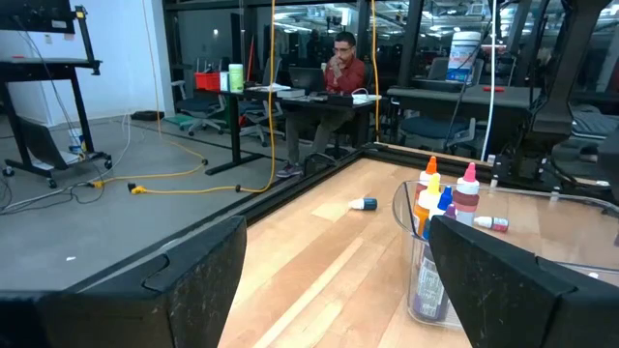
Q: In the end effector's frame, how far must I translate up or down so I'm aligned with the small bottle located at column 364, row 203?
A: down 17.4 centimetres
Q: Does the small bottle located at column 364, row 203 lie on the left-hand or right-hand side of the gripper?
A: right
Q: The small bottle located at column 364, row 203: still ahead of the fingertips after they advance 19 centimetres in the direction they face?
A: yes
